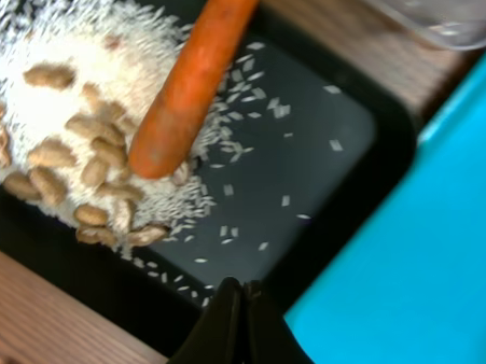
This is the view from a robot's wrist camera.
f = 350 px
[request] How far away is the black tray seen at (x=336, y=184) from the hand's fingertips?
(1) 39.2 cm
(2) 21.7 cm
(3) 12.0 cm
[reply] (3) 12.0 cm
